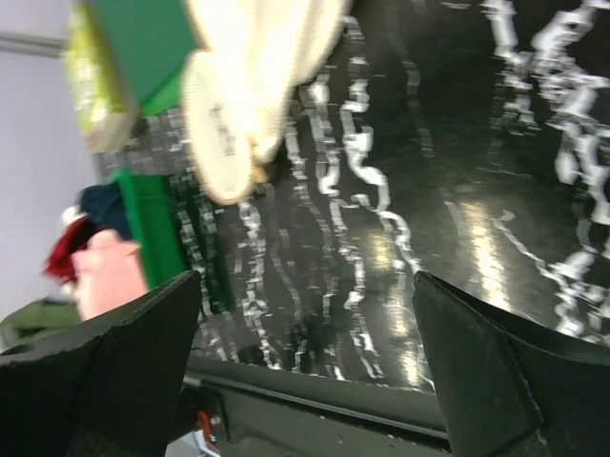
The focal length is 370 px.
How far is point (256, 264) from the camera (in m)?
0.418
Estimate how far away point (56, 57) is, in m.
0.823
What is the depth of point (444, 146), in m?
0.240
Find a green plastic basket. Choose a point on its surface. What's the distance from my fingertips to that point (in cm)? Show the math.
Where the fingertips would meet: at (304, 281), depth ≈ 14.9 cm
Green plastic basket: at (145, 195), depth ≈ 53.6 cm
Ahead = object depth - fingertip depth = 53.6 - 14.9 = 38.7 cm
Right of the fingertips ≈ -23.4 cm
Down from the fingertips ≈ -7.3 cm
Straight-line distance = √(ahead² + right² + down²) = √(38.7² + (-23.4)² + (-7.3)²) = 45.8 cm
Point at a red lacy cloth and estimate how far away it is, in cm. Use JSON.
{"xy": [74, 238], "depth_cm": 55.6}
